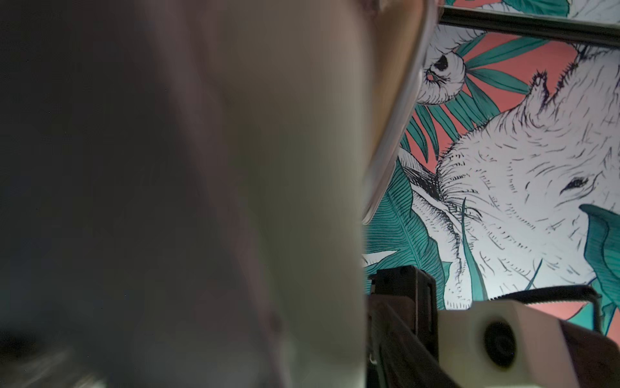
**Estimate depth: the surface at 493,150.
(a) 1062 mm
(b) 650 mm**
b

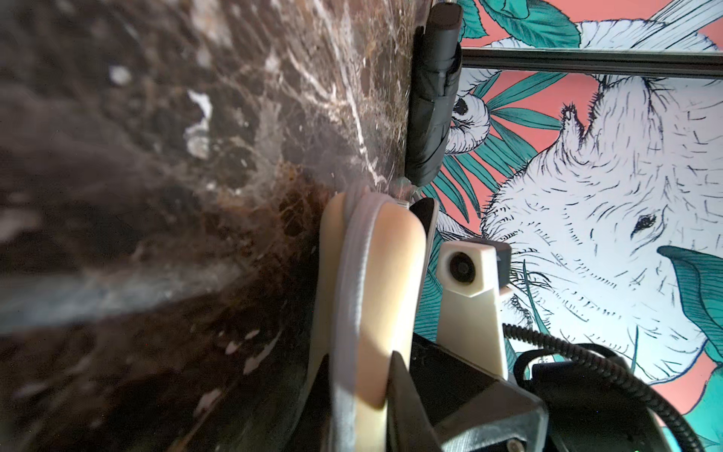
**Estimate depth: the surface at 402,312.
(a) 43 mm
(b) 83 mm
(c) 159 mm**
b

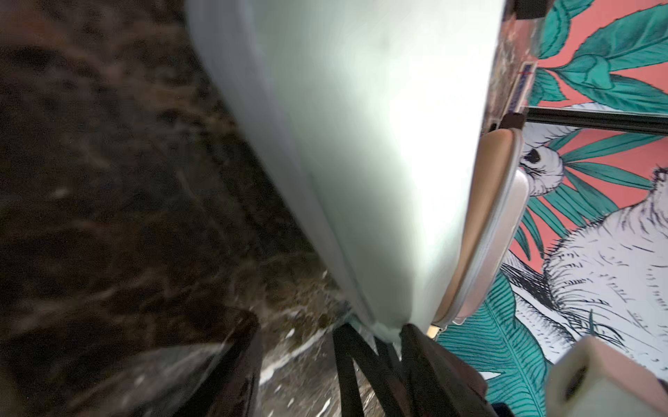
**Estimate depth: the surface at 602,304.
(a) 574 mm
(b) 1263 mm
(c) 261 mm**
a

